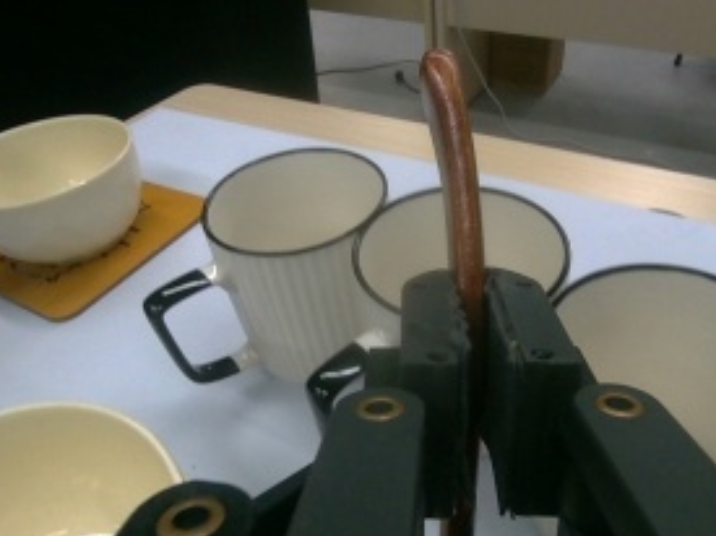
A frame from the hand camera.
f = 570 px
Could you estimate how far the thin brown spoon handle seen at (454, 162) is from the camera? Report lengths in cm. About 8.2 cm
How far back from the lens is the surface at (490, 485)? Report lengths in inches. About 9.7 in
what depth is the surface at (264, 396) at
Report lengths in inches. About 11.9 in
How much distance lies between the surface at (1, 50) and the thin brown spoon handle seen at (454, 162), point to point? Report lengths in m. About 1.153 m
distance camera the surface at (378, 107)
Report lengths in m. About 2.097 m
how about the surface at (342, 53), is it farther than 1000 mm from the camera Yes
